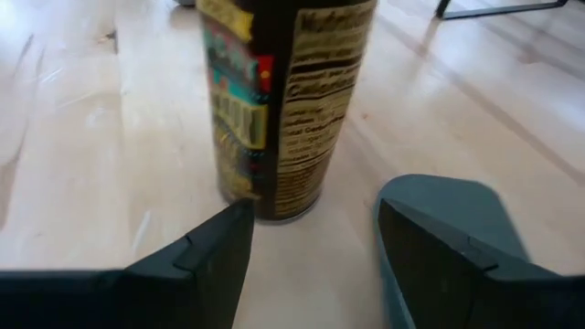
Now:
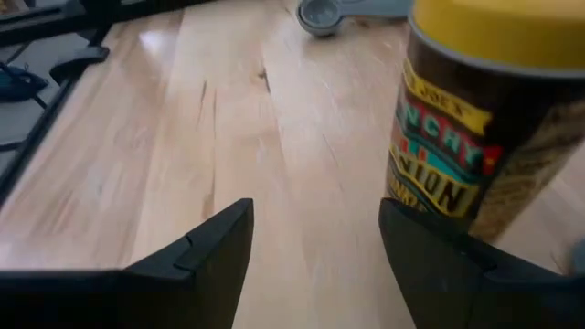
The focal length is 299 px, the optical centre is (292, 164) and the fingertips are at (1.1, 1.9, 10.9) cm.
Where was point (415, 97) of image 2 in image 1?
[207, 17]
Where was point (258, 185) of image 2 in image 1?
[84, 150]
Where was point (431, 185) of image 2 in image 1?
[235, 118]
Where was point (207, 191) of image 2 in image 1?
[10, 156]
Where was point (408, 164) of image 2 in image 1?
[217, 99]
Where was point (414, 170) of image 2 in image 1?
[222, 105]
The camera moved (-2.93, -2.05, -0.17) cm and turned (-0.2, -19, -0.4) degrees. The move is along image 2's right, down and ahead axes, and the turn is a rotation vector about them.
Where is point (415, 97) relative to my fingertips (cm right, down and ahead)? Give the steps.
Same point in image 1: (207, 17)
Lens distortion: small
With the camera's turn undone = (207, 17) rotated by (0.2, 19, 0.4) degrees = (309, 21)
Shift in x = 309 - 415 = -106 px
Pixels from centre = 309 - 292 = 17 px
Depth = (focal length · move right - pixels from centre · move ahead) / shift = (299 · (-2.93) - 17 · (-0.17)) / (-106) = (-876.07 - (-2.89)) / (-106) = -873.18 / (-106) = 8.2 cm
Right of the camera = (x - centre x) · depth / focal length = (415 - 292) · 8.2 / 299 = 3.4 cm
Down from the camera = (y - centre y) · depth / focal length = (97 - 164) · 8.2 / 299 = -1.8 cm
Offset = (right, down, depth) - fingertips = (3.4, -1.8, 8.2) - (1.1, 1.9, 10.9) = (2.3, -3.7, -2.7) cm
Is that point where the fingertips would close? no
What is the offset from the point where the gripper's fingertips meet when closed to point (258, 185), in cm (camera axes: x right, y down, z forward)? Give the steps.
Same point in image 1: (84, 150)
Lens distortion: small
With the camera's turn undone = (84, 150) rotated by (0.2, 19, 0.4) degrees = (207, 150)
Shift in x = 207 - 258 = -51 px
Pixels from centre = 207 - 292 = -85 px
Depth = (focal length · move right - pixels from centre · move ahead) / shift = (299 · (-2.93) - (-85) · (-0.17)) / (-51) = (-876.07 - 14.45) / (-51) = -890.52 / (-51) = 17.5 cm
Right of the camera = (x - centre x) · depth / focal length = (258 - 292) · 17.5 / 299 = -2.0 cm
Down from the camera = (y - centre y) · depth / focal length = (185 - 164) · 17.5 / 299 = 1.2 cm
Offset = (right, down, depth) - fingertips = (-2.0, 1.2, 17.5) - (1.1, 1.9, 10.9) = (-3.1, -0.7, 6.6) cm
Is that point where the fingertips would close? no
